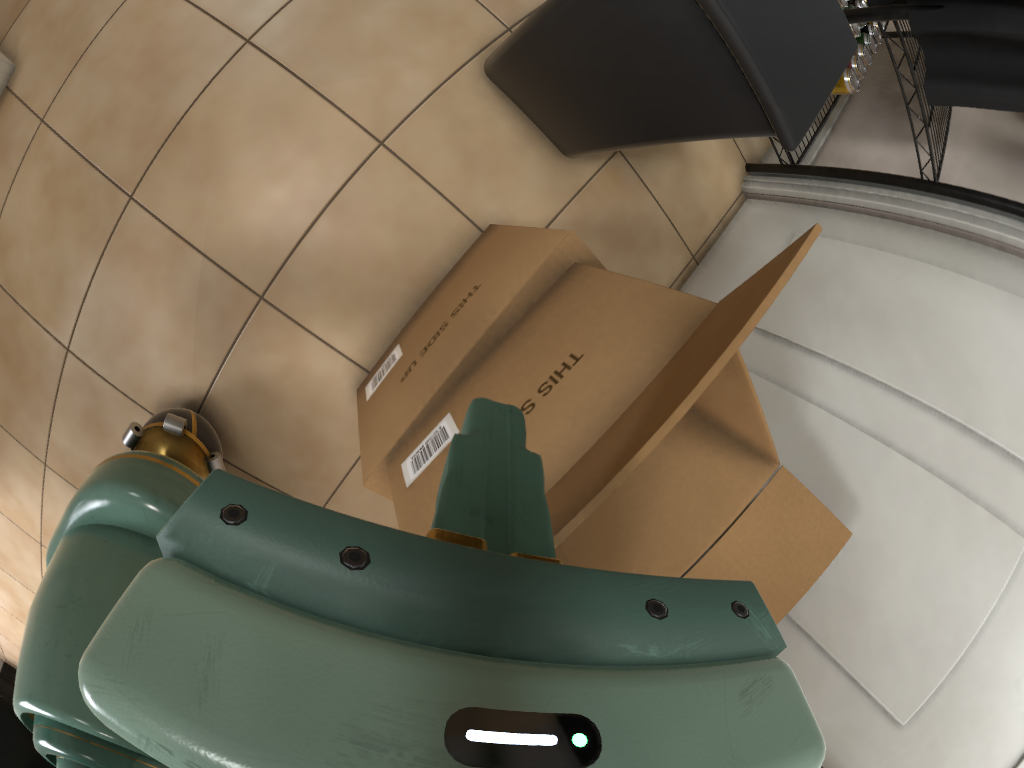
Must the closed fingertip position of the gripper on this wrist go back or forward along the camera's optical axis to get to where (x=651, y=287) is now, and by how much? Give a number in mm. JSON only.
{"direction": "forward", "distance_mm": 151}

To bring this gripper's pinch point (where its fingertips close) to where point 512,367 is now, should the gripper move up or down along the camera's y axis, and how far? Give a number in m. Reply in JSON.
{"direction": "up", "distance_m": 0.030}

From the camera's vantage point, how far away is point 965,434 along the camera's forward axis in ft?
0.905

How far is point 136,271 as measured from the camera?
432 mm

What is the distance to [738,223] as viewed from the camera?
0.779 meters

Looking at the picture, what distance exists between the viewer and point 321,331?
1.964 ft

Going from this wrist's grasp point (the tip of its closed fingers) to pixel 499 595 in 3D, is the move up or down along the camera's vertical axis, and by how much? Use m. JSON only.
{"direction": "down", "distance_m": 0.017}

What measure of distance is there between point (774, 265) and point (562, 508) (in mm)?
140

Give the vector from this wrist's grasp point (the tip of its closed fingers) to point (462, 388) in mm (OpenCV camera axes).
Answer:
(-42, -11, 256)

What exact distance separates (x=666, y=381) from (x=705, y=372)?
0.064 meters

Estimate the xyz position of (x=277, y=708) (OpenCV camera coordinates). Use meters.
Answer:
(-0.025, 0.035, 0.028)

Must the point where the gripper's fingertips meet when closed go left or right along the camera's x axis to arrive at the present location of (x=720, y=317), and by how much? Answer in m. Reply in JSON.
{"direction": "right", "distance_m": 0.114}

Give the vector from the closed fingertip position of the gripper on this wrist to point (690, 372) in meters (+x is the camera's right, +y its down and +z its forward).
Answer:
(0.078, -0.020, -0.001)

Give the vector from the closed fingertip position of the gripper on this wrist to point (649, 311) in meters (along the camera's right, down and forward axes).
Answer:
(0.110, -0.069, 0.136)

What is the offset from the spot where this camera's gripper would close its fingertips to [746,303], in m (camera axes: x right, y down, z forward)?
(0.106, -0.049, -0.003)

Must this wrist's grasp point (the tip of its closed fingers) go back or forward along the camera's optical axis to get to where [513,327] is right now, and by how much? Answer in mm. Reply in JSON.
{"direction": "forward", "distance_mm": 262}

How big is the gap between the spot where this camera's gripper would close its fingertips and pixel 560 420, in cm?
13.8

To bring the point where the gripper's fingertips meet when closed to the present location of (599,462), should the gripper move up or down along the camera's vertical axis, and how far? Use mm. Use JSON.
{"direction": "down", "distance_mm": 19}

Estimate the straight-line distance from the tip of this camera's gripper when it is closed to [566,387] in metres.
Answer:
0.157
